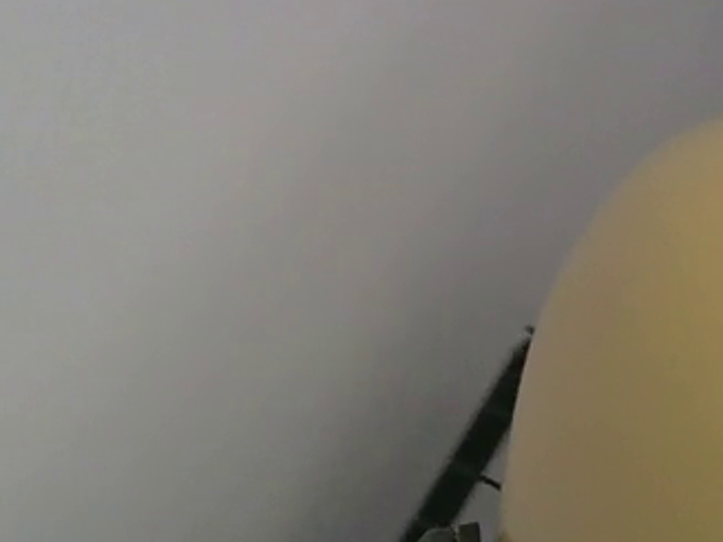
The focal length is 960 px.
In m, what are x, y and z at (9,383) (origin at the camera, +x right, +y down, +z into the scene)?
(-0.136, 0.044, 0.401)

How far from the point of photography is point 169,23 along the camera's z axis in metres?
0.415

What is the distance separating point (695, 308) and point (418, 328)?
1.465ft

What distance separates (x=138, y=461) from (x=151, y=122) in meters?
0.147

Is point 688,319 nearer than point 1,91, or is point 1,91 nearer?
point 688,319

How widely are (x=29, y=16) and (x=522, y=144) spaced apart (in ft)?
0.891

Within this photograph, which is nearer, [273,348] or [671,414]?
[671,414]

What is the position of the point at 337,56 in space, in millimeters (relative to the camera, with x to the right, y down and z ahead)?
(-10, -103, 464)

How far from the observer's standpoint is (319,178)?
469mm

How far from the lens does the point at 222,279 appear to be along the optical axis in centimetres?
44.7

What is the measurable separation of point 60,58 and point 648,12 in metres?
0.371

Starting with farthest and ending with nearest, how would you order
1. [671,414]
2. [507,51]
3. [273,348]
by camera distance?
[507,51]
[273,348]
[671,414]

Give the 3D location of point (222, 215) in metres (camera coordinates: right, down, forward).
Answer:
(-0.061, -0.025, 0.442)

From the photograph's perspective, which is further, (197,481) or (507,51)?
(507,51)

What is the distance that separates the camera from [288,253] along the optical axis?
18.28 inches

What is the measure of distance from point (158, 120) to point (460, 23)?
176 millimetres

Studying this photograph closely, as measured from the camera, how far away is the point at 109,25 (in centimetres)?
40.1

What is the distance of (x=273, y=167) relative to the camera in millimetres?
453

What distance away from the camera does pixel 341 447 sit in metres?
0.500

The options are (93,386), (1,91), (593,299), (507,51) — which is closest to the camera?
(593,299)

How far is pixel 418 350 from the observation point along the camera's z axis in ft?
1.710

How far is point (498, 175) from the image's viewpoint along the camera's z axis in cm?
53.5

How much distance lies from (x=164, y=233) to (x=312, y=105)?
93mm
